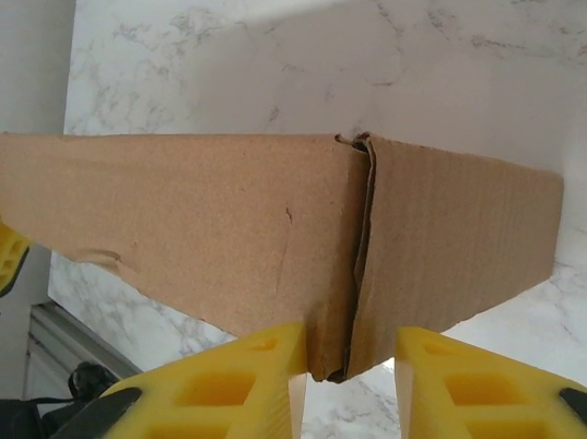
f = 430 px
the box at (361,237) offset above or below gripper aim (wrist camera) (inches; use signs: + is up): +0.9
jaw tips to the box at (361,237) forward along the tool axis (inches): 0.3
